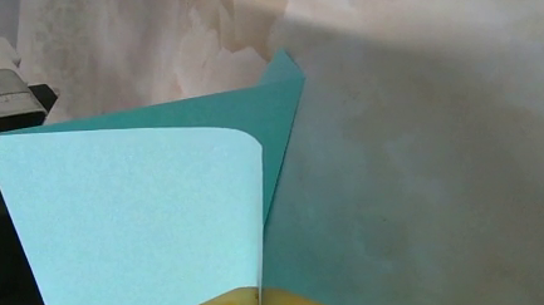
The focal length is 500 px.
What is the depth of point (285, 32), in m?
0.13
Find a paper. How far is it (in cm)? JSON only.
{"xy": [141, 205], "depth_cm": 12.3}
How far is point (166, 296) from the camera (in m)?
0.13
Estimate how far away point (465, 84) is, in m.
0.09
